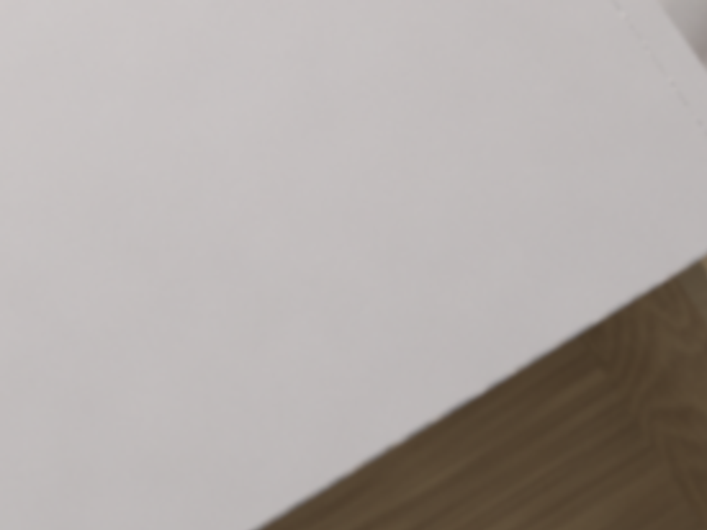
Looking through the camera, pixel (140, 232) is about 47 cm away.
Pixel (659, 119) is at a depth of 48 cm.
The photo places pixel (471, 438) at a depth of 62 cm.
The distance from the camera to pixel (353, 430) is 46 cm.
Going straight from pixel (659, 119) to pixel (703, 19) covers 27 cm.
The z-distance from the camera to pixel (703, 19) is 73 cm.
The distance separating pixel (471, 438) and pixel (353, 430) is roughly 17 cm.
